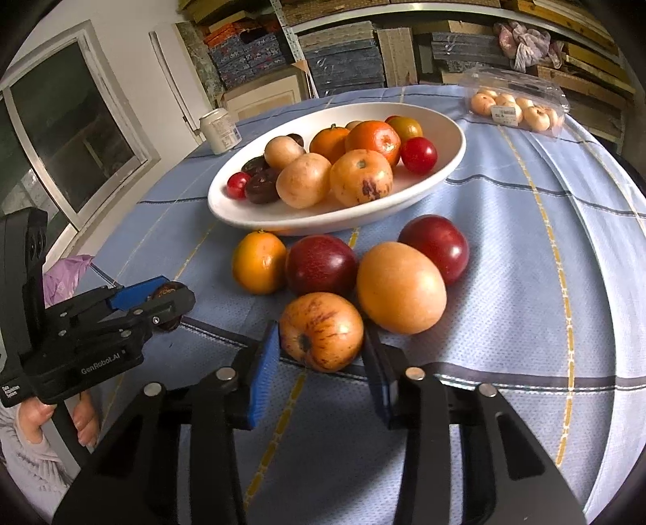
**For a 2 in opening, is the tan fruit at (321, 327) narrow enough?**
Yep

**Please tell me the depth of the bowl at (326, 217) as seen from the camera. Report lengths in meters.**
Roughly 0.138 m

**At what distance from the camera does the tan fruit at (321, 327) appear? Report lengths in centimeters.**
Roughly 10.5 cm

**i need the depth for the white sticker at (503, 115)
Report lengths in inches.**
Roughly 8.8 in

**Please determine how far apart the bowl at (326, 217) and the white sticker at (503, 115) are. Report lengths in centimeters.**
Roughly 32.2 cm

